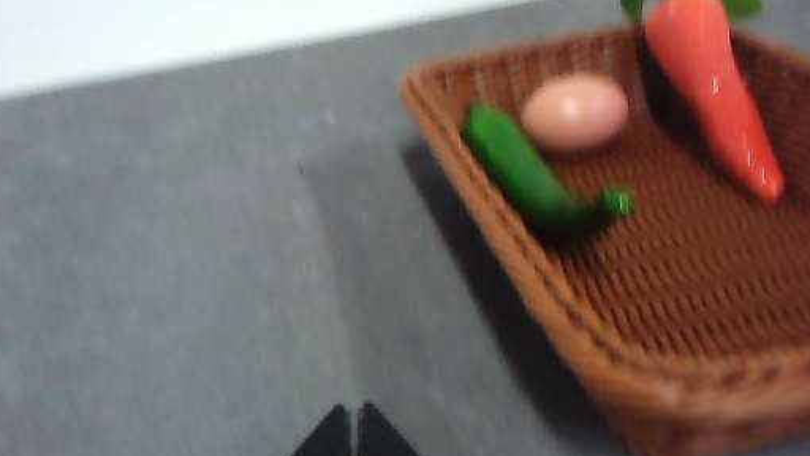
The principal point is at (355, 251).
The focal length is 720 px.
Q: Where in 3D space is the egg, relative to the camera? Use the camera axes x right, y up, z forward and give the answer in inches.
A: (4.9, 3.1, 16.0)
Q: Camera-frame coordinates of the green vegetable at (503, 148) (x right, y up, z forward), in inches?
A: (3.1, 2.1, 14.9)
